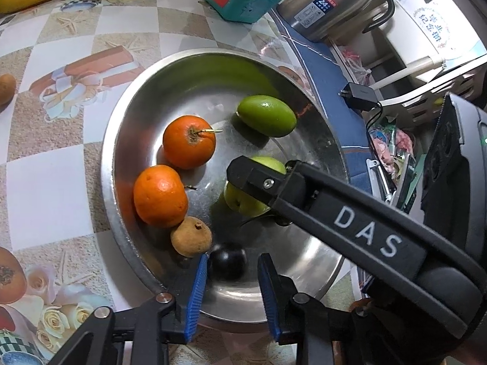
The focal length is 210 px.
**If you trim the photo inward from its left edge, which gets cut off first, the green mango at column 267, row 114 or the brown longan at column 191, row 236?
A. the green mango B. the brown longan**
B.

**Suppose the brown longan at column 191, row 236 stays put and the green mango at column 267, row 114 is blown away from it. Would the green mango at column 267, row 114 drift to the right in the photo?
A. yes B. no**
A.

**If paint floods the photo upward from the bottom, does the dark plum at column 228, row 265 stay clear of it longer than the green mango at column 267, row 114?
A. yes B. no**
B.

